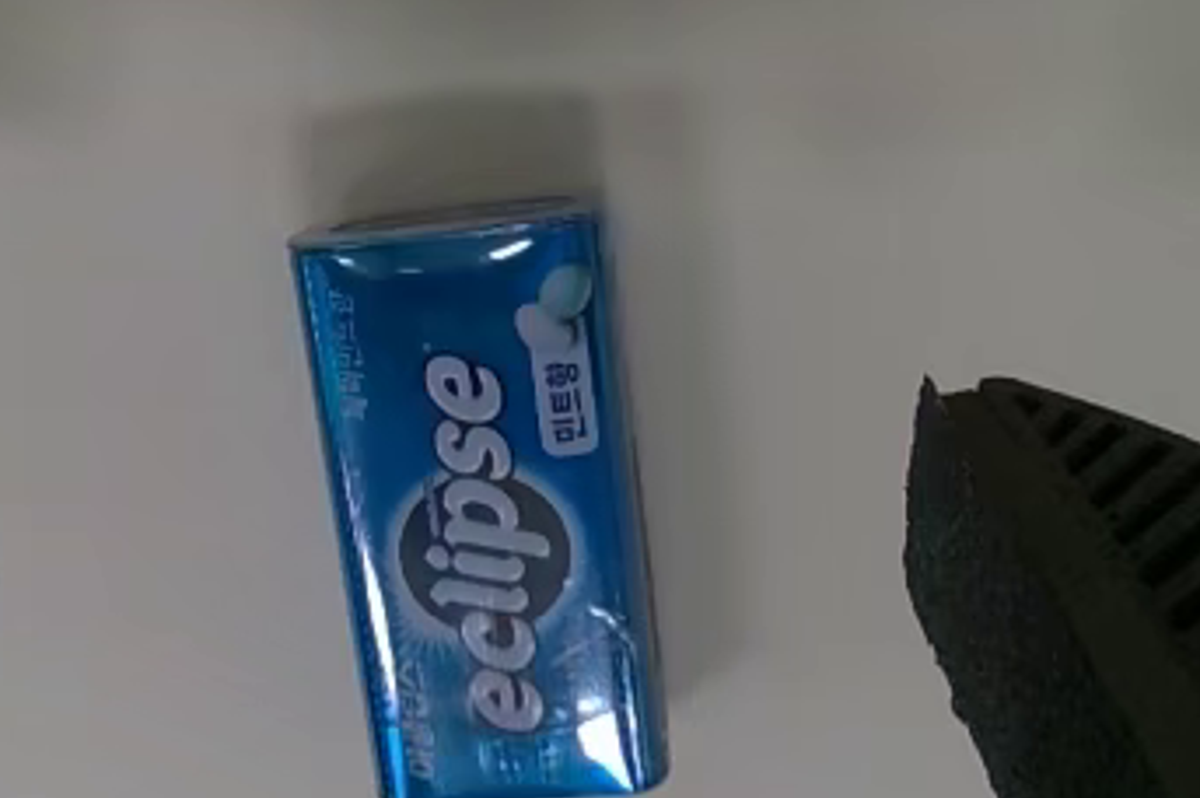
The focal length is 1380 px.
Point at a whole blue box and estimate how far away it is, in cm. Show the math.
Position in the image: (460, 327)
Edge pixels: (341, 529), (635, 489)
Apparent size = √((635 − 341)² + (529 − 489)²) = 297 px
True size ≈ 3.8 cm
Distance = focal length × true size / apparent size = 1380 × 3.8 / 297 = 17.7 cm
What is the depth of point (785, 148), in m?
0.182
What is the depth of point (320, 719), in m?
0.202
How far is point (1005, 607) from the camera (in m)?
0.096
